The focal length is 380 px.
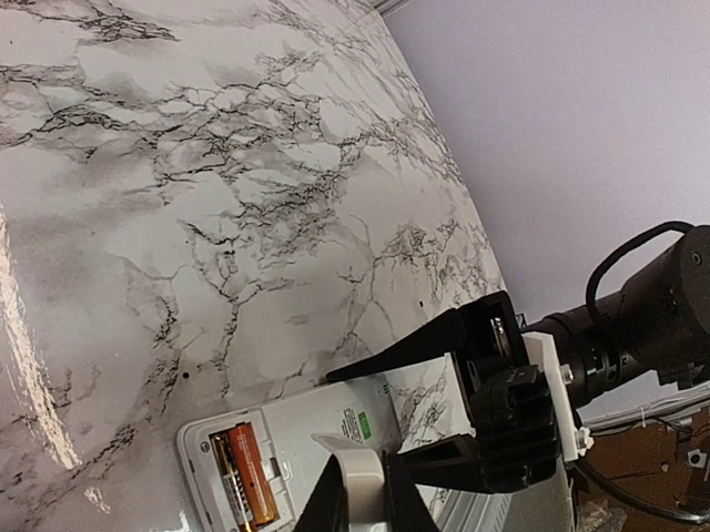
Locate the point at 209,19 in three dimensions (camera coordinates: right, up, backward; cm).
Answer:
(-11.4, 18.9, -21.9)

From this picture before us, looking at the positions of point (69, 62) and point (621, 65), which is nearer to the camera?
point (69, 62)

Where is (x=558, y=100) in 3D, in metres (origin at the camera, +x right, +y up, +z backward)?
(0.370, 0.327, -0.587)

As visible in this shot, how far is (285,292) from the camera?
206 mm

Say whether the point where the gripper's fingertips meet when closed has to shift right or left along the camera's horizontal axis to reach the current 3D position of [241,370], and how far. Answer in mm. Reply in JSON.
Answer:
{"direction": "left", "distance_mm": 57}

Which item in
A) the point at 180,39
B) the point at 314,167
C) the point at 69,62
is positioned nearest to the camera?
the point at 69,62

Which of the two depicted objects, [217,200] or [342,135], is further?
[342,135]

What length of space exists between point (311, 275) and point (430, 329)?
8.4 cm

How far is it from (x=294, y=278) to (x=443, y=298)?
0.697ft

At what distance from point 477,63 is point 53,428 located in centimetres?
80.0

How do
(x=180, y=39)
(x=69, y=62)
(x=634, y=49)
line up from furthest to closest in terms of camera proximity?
(x=634, y=49) → (x=180, y=39) → (x=69, y=62)

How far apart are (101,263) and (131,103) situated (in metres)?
0.088

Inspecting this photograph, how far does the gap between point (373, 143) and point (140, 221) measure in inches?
10.99

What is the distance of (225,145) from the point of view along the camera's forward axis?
0.201m

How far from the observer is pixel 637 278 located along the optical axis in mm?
155

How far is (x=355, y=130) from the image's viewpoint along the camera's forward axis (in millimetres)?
349

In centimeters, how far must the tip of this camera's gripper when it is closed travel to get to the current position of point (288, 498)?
7.3

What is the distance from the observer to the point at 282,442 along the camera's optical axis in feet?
0.495

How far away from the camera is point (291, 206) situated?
0.766 feet

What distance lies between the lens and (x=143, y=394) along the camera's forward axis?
122 millimetres

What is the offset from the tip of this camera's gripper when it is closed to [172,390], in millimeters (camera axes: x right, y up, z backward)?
(-77, 6, -40)

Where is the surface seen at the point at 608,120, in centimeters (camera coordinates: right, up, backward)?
(45.6, 28.4, -55.0)

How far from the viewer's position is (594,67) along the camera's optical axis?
1.764 feet

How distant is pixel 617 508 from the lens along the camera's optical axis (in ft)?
4.458

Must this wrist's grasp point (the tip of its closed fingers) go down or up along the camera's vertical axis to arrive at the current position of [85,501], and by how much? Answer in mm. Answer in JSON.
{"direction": "down", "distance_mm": 25}

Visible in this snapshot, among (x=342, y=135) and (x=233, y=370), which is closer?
(x=233, y=370)

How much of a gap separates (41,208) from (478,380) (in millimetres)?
209
